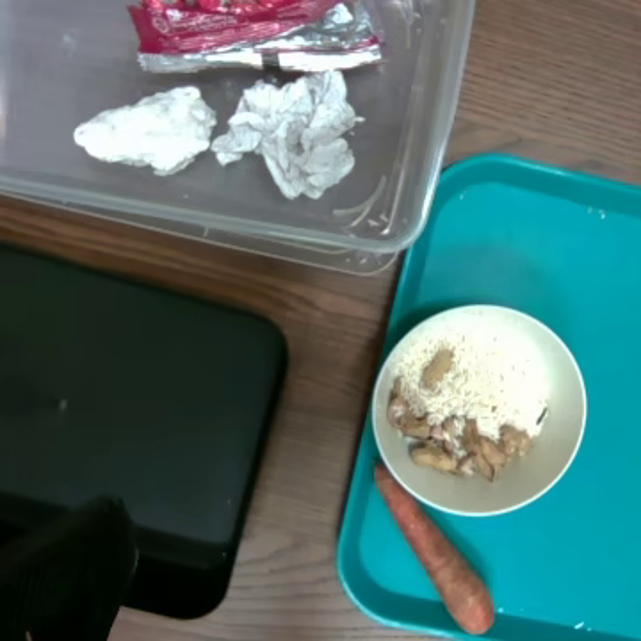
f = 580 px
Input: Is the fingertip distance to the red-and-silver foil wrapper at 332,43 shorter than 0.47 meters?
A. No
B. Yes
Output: B. Yes
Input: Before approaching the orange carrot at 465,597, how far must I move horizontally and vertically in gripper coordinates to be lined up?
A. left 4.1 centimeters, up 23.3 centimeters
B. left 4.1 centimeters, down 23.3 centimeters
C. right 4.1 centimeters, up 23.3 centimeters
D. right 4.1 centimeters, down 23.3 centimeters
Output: D. right 4.1 centimeters, down 23.3 centimeters
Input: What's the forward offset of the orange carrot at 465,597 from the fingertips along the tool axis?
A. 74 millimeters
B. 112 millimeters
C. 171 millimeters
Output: C. 171 millimeters
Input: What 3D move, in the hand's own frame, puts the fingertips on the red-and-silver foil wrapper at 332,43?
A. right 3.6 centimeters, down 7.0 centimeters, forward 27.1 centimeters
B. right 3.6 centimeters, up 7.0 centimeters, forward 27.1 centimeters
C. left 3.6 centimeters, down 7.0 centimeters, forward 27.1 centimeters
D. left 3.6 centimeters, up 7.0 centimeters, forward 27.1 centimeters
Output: D. left 3.6 centimeters, up 7.0 centimeters, forward 27.1 centimeters
